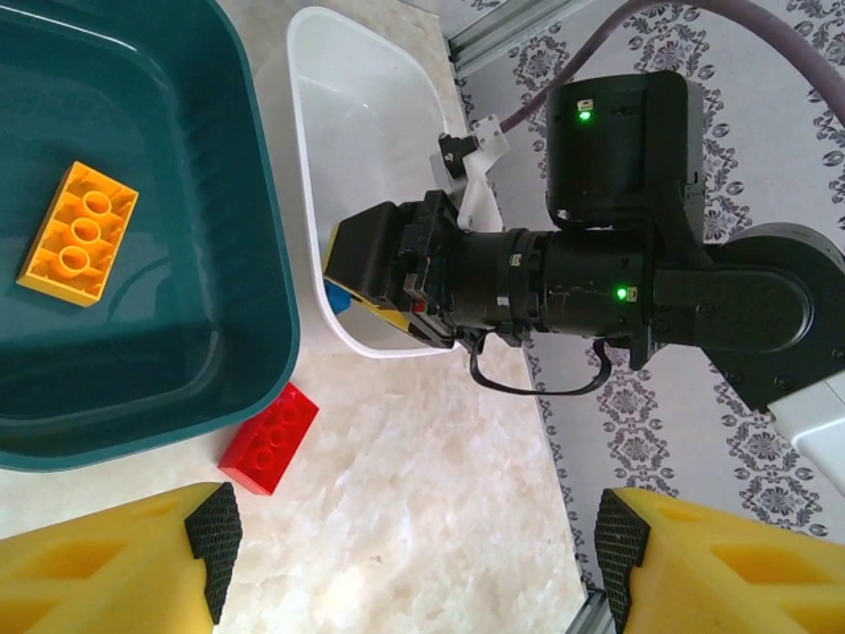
Query: If the gripper moves left in the camera's view, relative to the single red brick at (268, 440) is it heading away from it or toward it?
Result: Toward it.
Query: Quick one, camera's view: which side of the single red brick at (268, 440) is farther from the gripper, right or left?
Result: Left.
